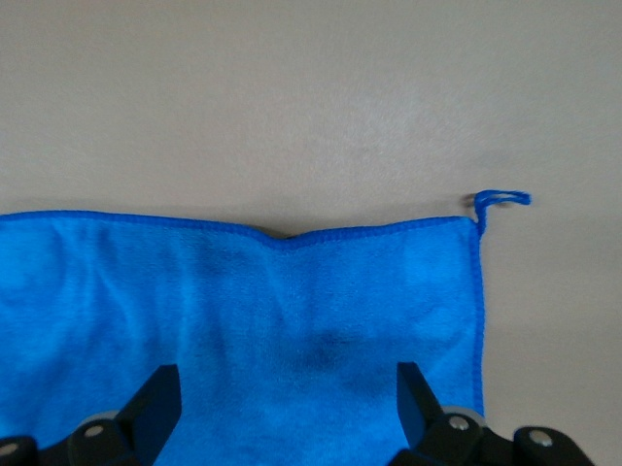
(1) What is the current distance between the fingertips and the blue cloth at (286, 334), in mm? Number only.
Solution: 45
